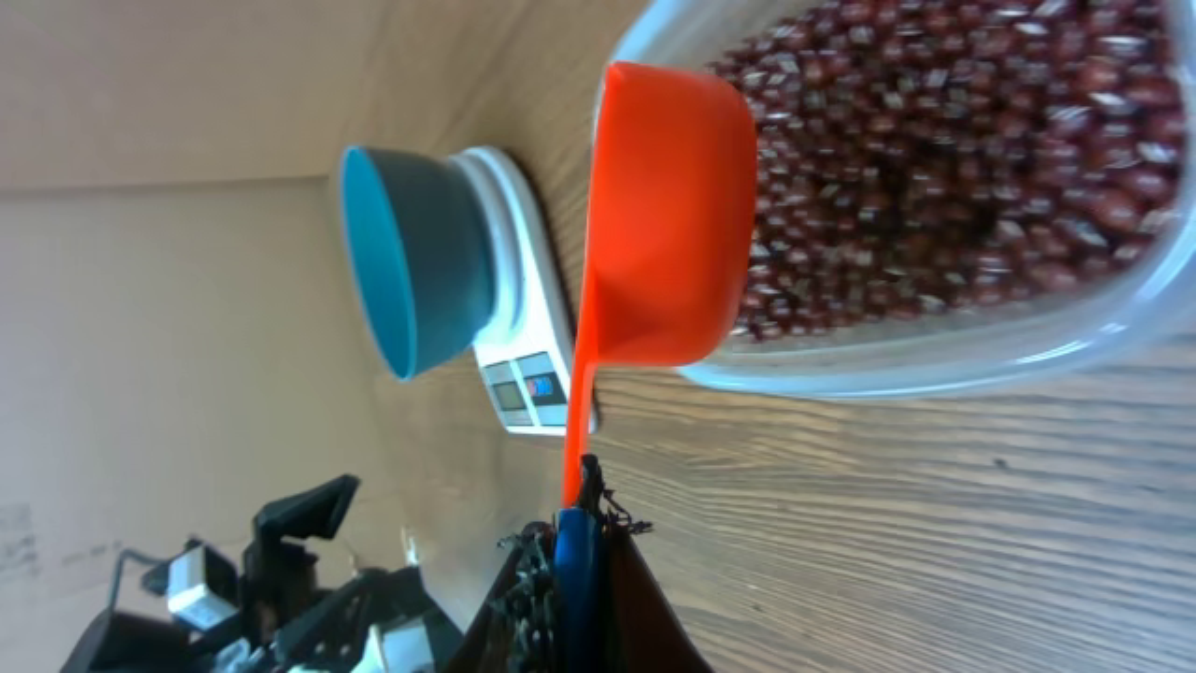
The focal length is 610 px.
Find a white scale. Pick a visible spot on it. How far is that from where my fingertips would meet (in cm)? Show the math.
Where the fingertips would meet: pixel (591, 557), depth ~ 9.5 cm
White scale: pixel (526, 337), depth ~ 42.8 cm
Ahead = object depth - fingertip depth = 42.8 - 9.5 = 33.3 cm
Right of the fingertips ~ -4.7 cm
Down from the fingertips ~ -3.3 cm
Total distance = sqrt(ahead**2 + right**2 + down**2) = sqrt(33.3**2 + (-4.7)**2 + (-3.3)**2) = 33.8 cm
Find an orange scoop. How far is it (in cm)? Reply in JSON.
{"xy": [675, 146], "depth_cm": 10.2}
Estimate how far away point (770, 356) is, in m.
0.178
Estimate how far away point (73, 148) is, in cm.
78.3
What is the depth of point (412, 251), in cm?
35.7
